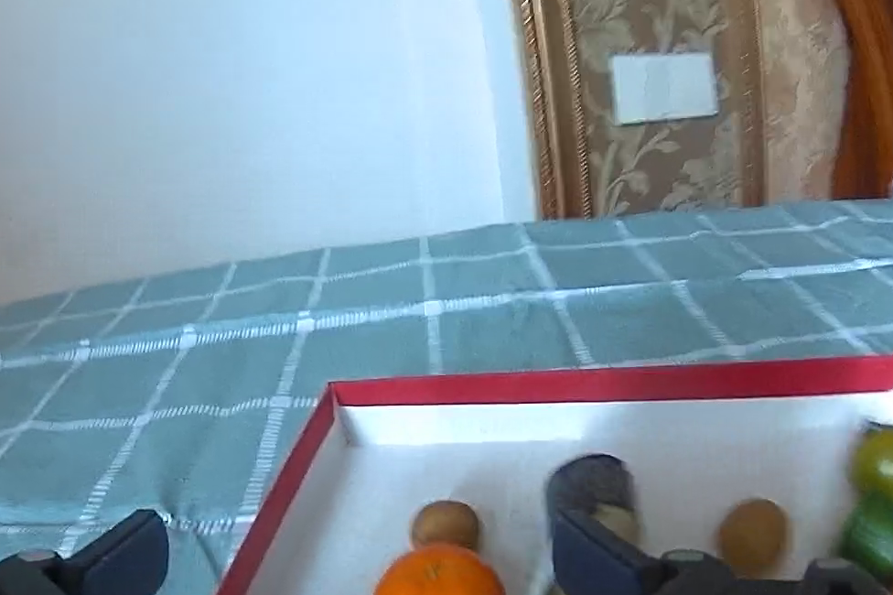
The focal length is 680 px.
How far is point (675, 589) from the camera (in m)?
0.079
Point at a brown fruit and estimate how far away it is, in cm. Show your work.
Pixel: (453, 524)
Edges: (412, 523), (479, 525)
Span in the image = sqrt((479 - 412)^2 + (525 - 523)^2) = 67 px
True span: about 2.6 cm
Distance = focal length * true span / span in the image = 680 * 2.6 / 67 = 26.4 cm
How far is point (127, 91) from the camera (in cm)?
75.0
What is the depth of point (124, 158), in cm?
78.1
